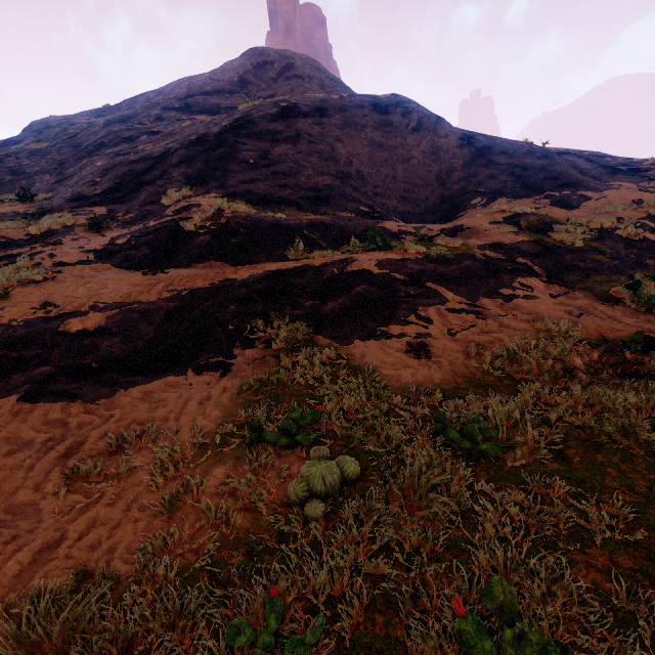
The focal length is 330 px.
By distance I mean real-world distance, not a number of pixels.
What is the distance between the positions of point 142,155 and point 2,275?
9.81 metres

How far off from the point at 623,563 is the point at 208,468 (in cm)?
310

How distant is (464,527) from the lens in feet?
7.39

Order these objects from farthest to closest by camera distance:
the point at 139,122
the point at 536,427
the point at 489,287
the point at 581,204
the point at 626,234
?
the point at 139,122 > the point at 581,204 > the point at 626,234 > the point at 489,287 > the point at 536,427

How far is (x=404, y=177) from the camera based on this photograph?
15695 millimetres

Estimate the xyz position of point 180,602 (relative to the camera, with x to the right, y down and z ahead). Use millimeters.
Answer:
(-849, 1589, 1894)

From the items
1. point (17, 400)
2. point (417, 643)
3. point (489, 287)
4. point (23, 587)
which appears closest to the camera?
point (417, 643)

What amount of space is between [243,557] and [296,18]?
96.8 m

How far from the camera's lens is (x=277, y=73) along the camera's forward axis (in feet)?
92.7

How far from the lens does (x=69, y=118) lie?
27.5 meters

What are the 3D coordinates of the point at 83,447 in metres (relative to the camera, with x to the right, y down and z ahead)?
(-2.69, 1.33, 3.61)

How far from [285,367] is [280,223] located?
18.0 feet

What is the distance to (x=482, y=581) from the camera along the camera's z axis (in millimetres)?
1775

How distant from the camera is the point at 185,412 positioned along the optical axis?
403cm

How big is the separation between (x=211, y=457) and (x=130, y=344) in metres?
2.87

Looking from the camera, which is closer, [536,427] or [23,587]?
[23,587]

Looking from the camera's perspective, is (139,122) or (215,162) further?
(139,122)

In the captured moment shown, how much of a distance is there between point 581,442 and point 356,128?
16478mm

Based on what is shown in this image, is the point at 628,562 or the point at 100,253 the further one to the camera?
the point at 100,253

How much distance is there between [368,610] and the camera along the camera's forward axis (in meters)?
1.81

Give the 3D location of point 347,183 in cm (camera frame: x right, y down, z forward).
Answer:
(80, -575, 1310)

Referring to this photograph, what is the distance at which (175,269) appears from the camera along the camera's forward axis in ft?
24.5

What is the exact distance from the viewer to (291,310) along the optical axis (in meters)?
5.81
